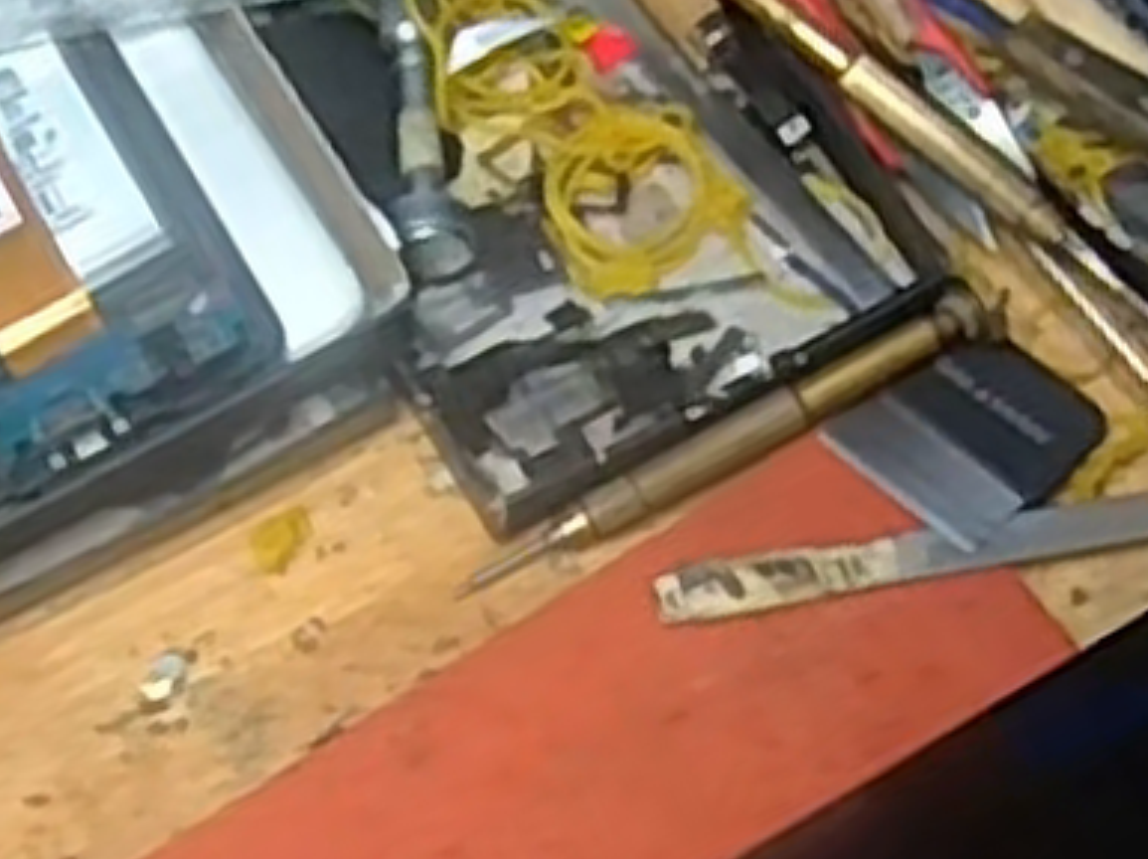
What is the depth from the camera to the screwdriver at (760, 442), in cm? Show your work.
Opposite edges: (466, 586), (989, 301)
Real size parallel to the image plane ≈ 10.6 cm
Size in pixels = √((989 − 466)² + (586 − 301)²) = 596 px
Focal length ≈ 1990 px
Depth = focal length × real size / size in pixels = 1990 × 10.6 / 596 = 35.4 cm
